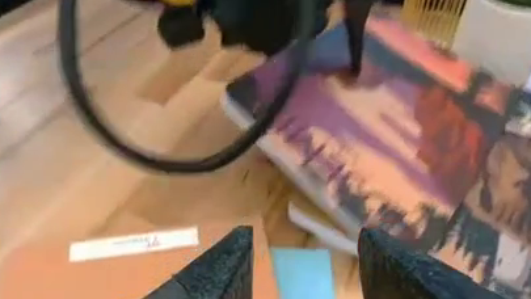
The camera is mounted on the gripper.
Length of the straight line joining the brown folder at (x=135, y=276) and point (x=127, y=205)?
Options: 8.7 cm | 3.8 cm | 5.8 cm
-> 5.8 cm
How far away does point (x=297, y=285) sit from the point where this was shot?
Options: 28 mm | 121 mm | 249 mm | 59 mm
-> 249 mm
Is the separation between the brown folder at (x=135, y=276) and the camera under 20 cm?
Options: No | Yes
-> No
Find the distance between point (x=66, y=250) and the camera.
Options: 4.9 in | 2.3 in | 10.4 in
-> 10.4 in
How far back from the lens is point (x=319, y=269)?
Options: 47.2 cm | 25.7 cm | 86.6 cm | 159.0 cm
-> 25.7 cm
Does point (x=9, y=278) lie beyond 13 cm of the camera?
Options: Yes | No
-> Yes
